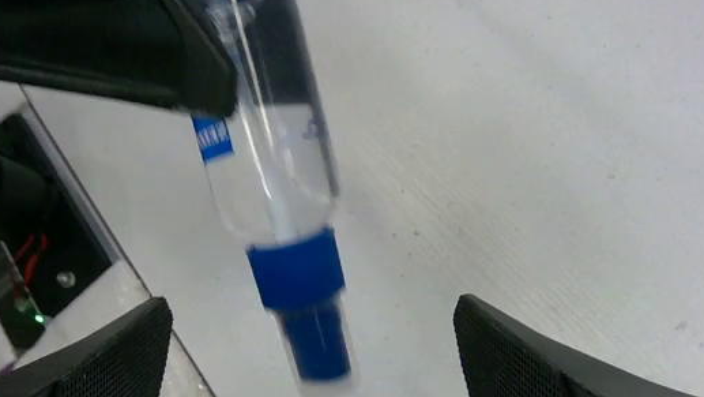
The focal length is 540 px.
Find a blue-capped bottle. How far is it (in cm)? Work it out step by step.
Position in the image: (267, 157)
Edge pixels: (199, 147), (323, 115)
Size in the image = sqrt((323 - 199)^2 + (147 - 115)^2) = 128 px
Actual size ≈ 3.0 cm
Distance from the camera = focal length * actual size / size in the image = 540 * 3.0 / 128 = 12.7 cm
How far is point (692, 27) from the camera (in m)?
0.363
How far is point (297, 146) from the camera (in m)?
0.122
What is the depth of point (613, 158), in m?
0.356
